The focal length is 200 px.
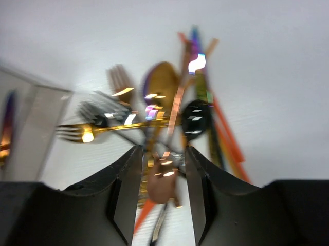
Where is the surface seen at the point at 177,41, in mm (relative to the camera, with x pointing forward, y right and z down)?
(271, 19, -108)

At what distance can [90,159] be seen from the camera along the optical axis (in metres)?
0.289

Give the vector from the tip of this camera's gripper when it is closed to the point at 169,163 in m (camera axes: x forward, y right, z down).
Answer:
(0.110, 0.009, 0.032)

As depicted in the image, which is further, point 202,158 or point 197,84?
point 197,84

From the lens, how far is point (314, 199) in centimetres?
3.2

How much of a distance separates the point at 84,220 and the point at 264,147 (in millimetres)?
256

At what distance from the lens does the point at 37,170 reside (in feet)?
0.986

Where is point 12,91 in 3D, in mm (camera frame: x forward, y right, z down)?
(303, -228, -47)

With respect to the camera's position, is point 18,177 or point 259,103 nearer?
point 259,103

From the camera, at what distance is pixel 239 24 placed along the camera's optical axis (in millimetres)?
261

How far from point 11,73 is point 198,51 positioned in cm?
27.9

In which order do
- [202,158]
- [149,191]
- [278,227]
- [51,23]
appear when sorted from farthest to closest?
1. [51,23]
2. [149,191]
3. [202,158]
4. [278,227]

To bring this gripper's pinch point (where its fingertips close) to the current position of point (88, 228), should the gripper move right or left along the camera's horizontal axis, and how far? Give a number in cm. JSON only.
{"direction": "left", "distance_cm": 2.1}

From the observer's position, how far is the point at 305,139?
0.827 feet

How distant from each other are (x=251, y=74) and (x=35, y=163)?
1.090ft

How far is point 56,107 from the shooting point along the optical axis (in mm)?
294

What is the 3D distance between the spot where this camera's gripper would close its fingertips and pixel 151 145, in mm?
125

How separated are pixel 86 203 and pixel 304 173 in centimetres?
28.9

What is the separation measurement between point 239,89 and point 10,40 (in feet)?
1.124

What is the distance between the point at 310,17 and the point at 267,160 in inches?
7.39

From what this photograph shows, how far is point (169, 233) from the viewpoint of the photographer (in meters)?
0.276

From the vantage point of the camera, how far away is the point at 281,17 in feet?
0.833

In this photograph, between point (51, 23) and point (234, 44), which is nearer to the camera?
point (234, 44)

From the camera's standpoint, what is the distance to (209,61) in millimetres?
266

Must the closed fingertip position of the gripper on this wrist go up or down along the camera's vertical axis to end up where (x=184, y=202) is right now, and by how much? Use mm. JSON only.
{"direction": "down", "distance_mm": 88}

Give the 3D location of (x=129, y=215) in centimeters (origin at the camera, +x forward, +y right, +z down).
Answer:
(9.9, -1.6, 4.6)

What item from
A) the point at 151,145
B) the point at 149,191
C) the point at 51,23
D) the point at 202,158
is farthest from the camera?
the point at 51,23
